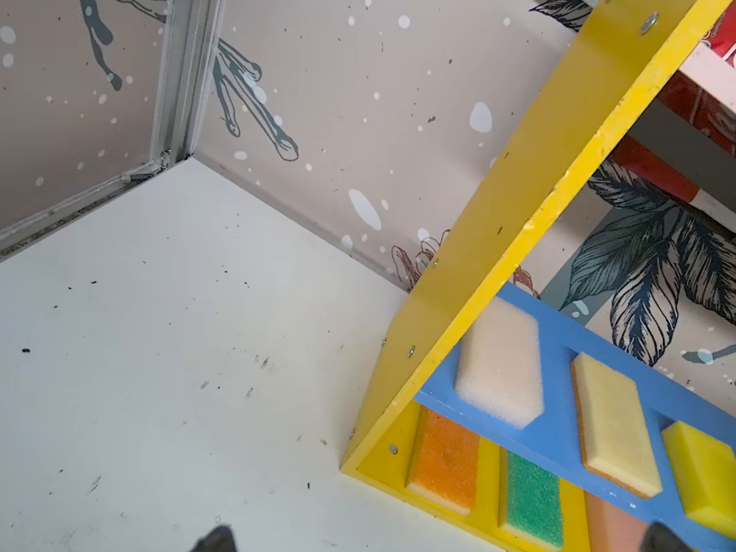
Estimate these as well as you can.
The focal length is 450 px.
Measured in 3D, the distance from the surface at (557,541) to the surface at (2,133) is 64.9 cm.
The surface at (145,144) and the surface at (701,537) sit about 76.8 cm from each other.
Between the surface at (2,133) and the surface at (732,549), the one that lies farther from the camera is the surface at (2,133).
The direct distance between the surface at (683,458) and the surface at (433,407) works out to 26.6 cm.
